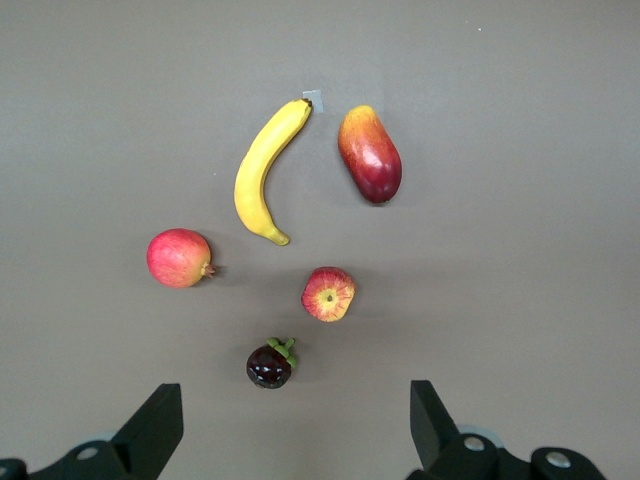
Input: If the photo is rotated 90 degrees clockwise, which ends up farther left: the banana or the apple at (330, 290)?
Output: The apple.
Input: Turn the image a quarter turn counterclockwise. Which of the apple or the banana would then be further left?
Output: The banana.
